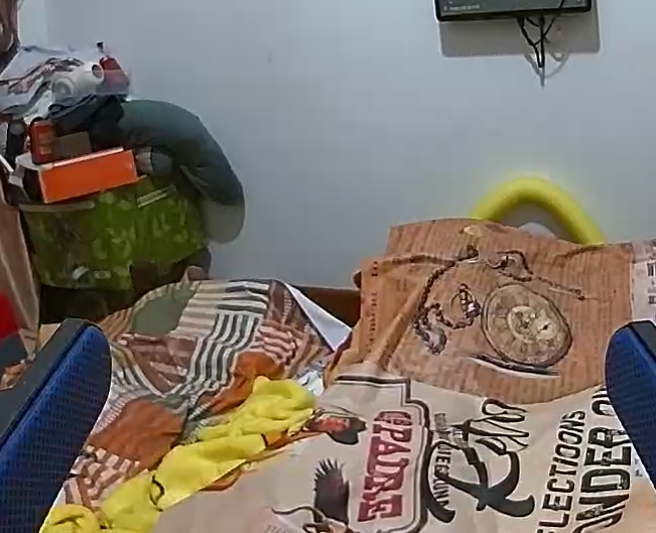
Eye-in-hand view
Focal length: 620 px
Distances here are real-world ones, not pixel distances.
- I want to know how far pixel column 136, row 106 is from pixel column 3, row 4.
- 0.78 m
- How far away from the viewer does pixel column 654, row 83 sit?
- 1.34 m
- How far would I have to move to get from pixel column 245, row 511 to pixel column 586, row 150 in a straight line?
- 1.32 m
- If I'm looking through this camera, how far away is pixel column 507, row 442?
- 0.56 m
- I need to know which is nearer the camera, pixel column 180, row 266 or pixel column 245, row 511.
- Pixel column 245, row 511
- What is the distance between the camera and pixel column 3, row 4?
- 1.87 m
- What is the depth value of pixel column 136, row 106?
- 1.70 m
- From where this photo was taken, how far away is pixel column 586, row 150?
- 1.48 m
